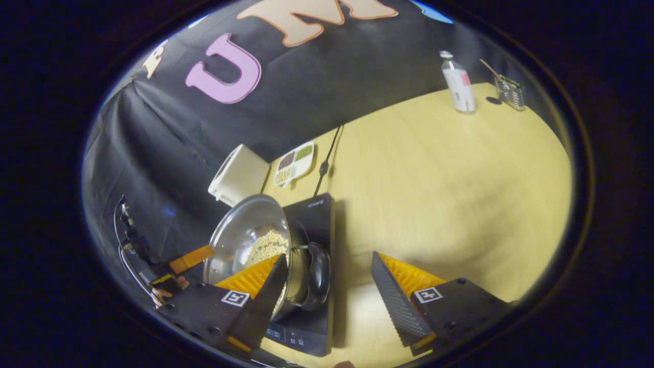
The distance between the lens and the cooktop at <318, 217> is 27.7 centimeters.
Looking through the camera, pixel <253, 209> is about 29.4 centimeters away.
The picture puts the pot at <245, 238> at a depth of 30.6 centimeters.
The distance from the cooktop at <318, 217> to the pot at <245, 238> is 17.4 centimeters.
The estimated depth of pixel <328, 143> from the camera is 51.7 centimeters.
Pixel <213, 217> is more remote from the camera than pixel <455, 227> by 52.0 centimeters.
Pixel <351, 121> appears at a camera distance of 52.5 centimeters.
